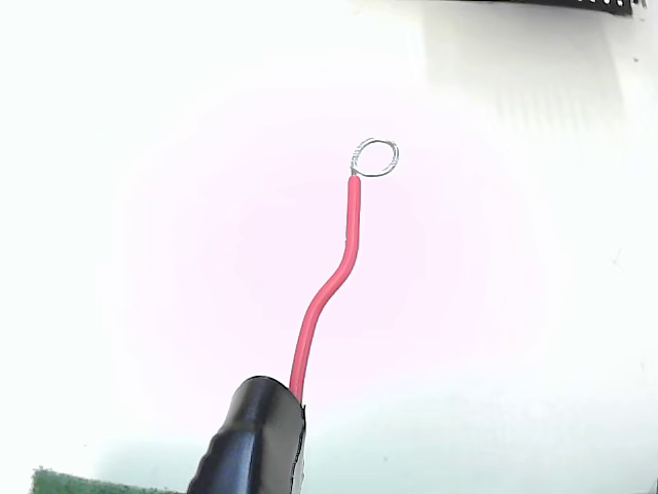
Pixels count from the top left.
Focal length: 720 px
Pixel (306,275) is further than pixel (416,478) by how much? Approximately 0.036 m
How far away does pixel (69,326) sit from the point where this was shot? Approximately 0.256 m
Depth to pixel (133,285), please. Approximately 0.262 m
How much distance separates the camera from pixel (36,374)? Approximately 0.248 m
